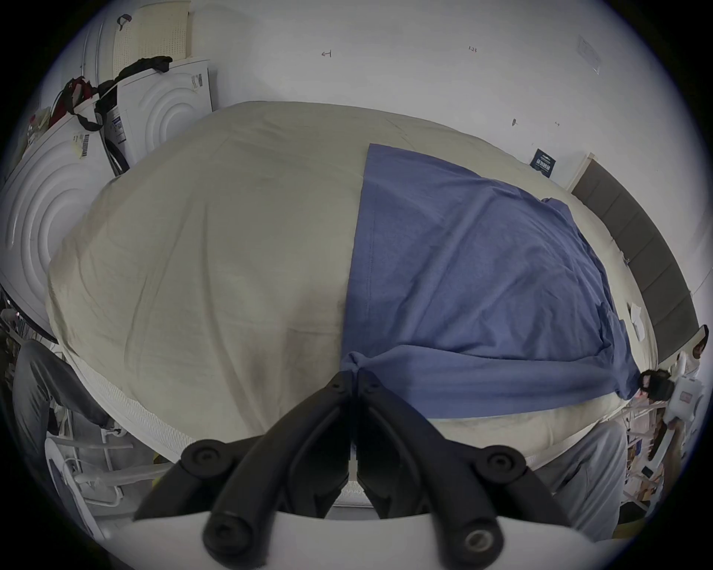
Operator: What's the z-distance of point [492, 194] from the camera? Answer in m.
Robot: 0.325 m
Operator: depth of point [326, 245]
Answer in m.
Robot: 0.204 m
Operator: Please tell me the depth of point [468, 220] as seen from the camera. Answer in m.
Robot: 0.257 m
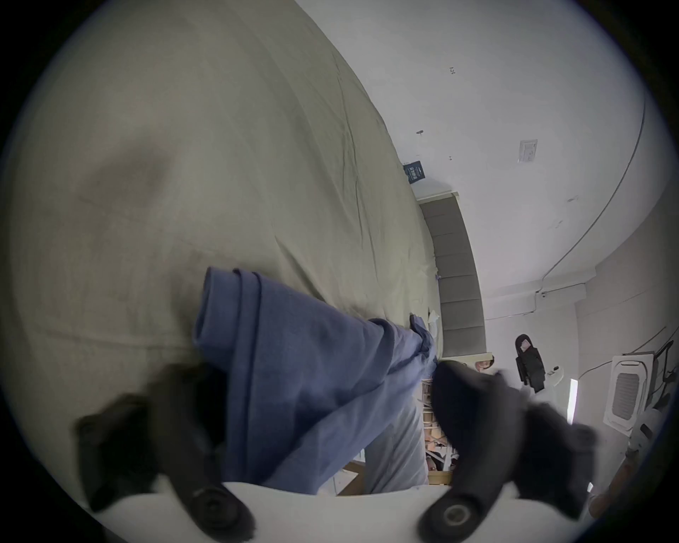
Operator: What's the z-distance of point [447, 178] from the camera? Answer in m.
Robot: 1.231 m
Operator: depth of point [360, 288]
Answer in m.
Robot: 0.233 m
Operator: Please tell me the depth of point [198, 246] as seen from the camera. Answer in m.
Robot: 0.080 m
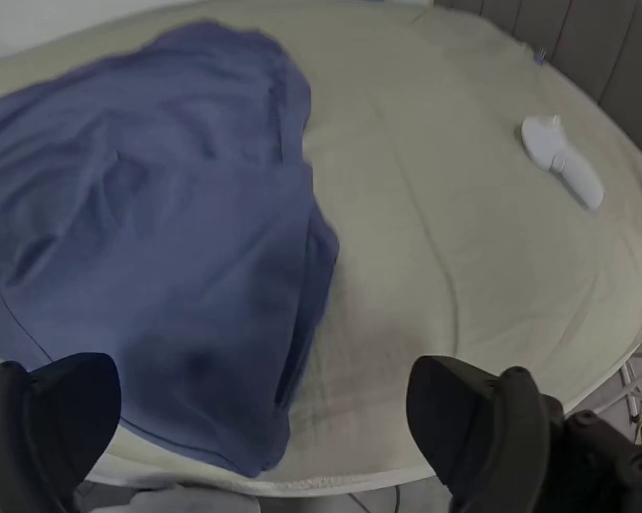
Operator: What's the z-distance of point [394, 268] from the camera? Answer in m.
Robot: 0.188 m
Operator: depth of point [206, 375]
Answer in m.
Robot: 0.137 m
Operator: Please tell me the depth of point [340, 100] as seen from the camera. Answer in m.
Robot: 0.288 m
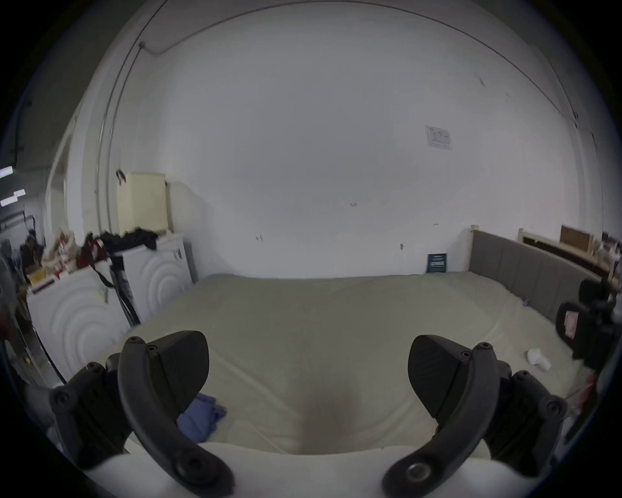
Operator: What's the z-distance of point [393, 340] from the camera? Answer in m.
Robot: 0.559 m
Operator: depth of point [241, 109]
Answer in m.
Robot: 1.004 m
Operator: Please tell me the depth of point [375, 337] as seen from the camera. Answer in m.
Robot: 0.586 m
